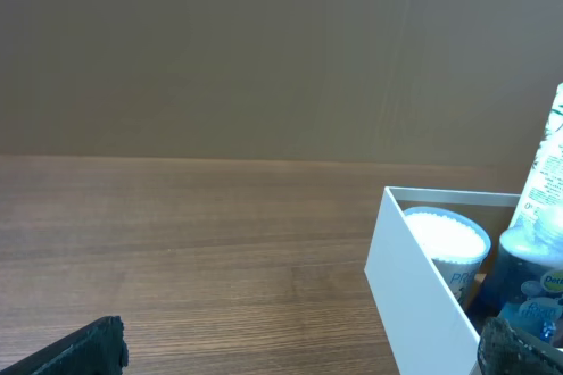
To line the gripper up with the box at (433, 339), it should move 85 mm to the right and 113 mm down.
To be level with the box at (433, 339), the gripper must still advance 108 mm.
